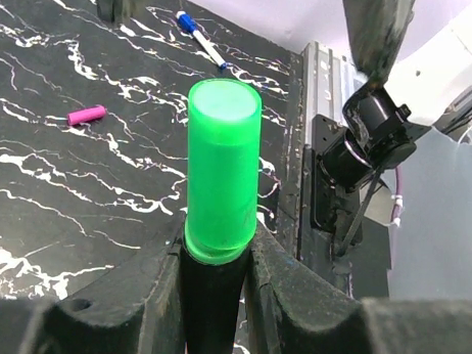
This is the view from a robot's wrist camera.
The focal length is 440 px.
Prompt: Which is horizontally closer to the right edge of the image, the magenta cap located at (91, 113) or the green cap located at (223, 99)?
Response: the green cap

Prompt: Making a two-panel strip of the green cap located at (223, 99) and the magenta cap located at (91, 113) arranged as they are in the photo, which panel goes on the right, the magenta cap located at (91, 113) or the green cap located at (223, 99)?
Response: the green cap

